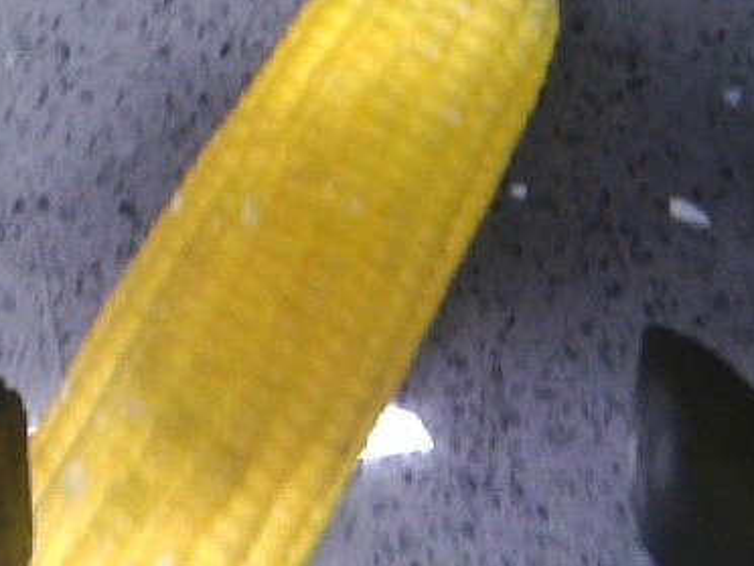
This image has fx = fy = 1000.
Find: distance between gripper tips and the cob. Use centimeters. Roughly is fine. Leave out the unit.
4
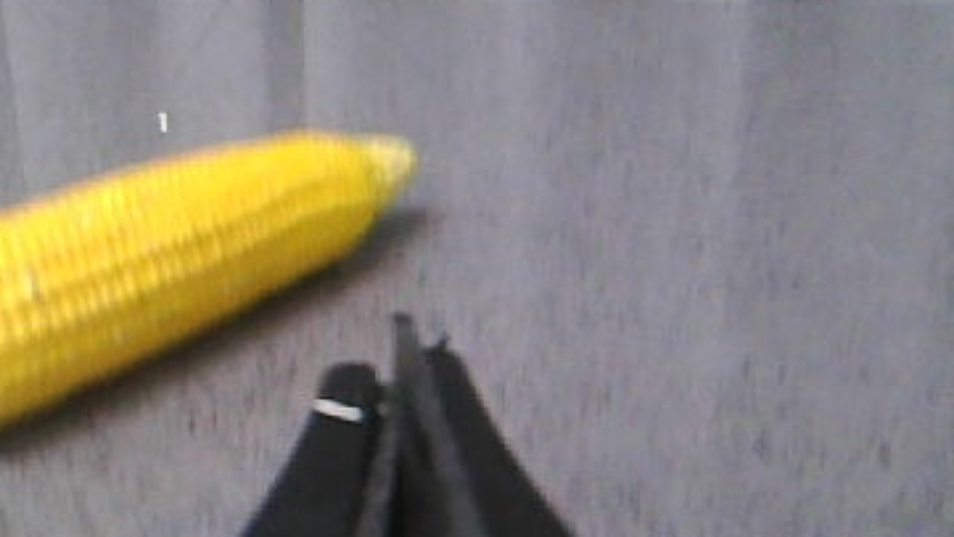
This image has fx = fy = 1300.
Find: distance between gripper tips and the corn. Use centimeters. Roughly is fine. Leave out the unit.
24
